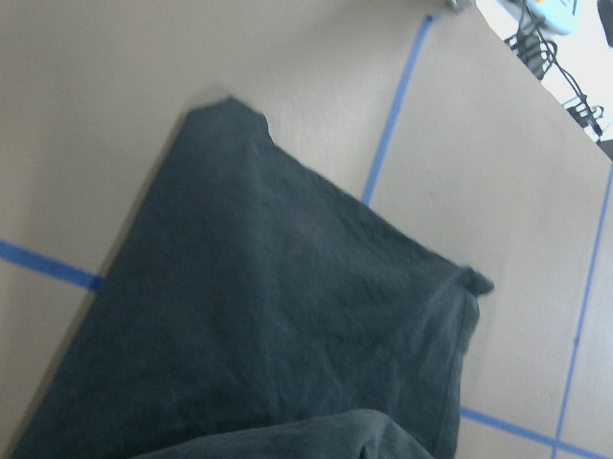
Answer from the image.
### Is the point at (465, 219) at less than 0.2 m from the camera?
nope

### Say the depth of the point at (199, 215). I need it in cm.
Roughly 30 cm from the viewpoint.

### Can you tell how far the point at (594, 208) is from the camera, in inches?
Looks like 24 in.

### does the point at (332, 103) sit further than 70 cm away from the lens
nope

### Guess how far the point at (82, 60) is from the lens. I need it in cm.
28 cm, roughly.

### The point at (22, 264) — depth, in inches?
Depth: 10 in.

